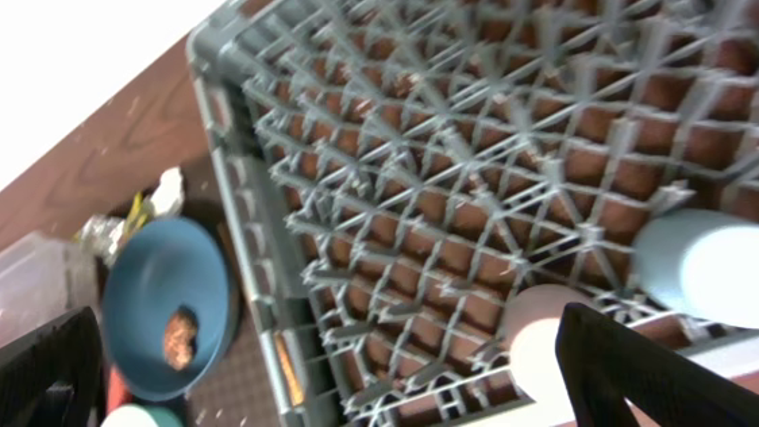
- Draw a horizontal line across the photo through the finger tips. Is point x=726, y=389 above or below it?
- below
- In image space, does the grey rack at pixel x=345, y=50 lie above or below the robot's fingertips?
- above
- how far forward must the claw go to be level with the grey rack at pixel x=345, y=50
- approximately 44.1 cm
